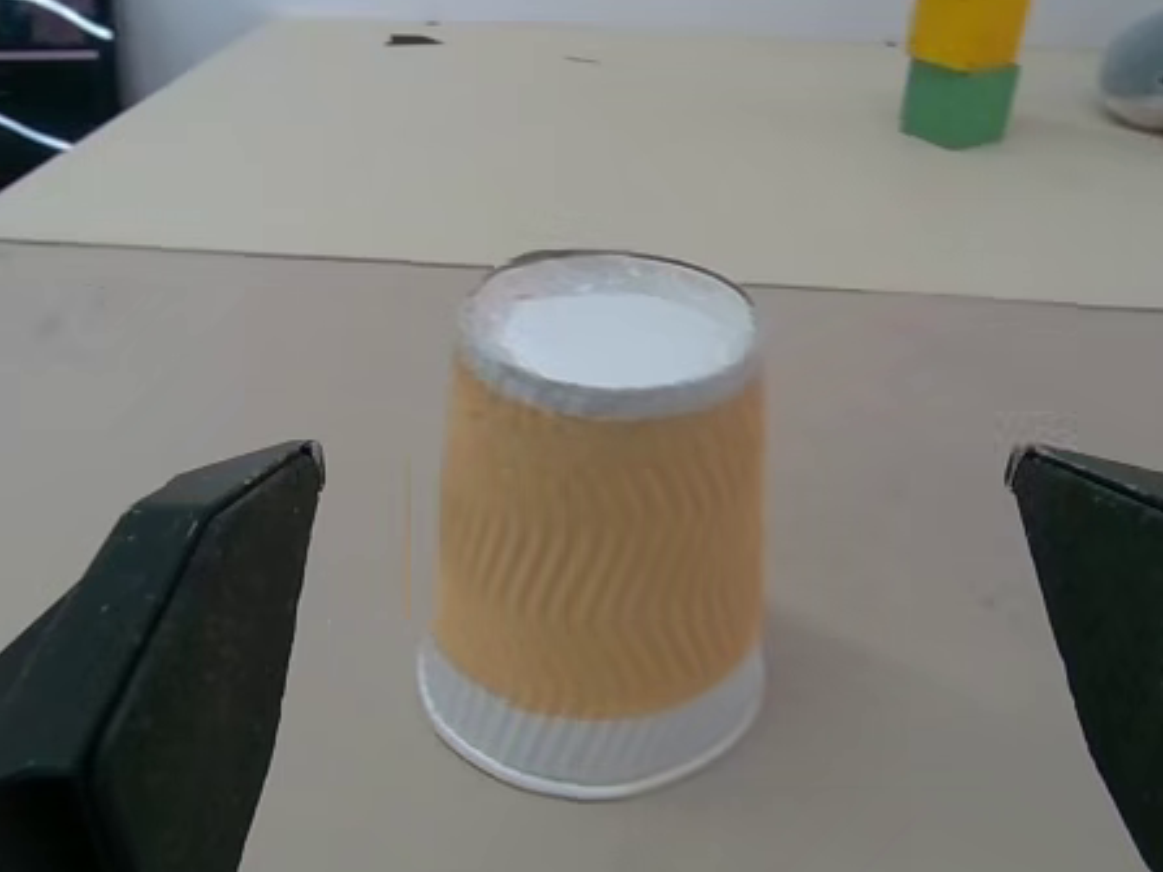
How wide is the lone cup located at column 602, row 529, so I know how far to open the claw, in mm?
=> Around 60 mm, I'd say.
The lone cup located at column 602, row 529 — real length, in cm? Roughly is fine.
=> close to 10 cm
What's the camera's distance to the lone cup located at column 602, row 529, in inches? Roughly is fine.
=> Its depth is about 7 in.
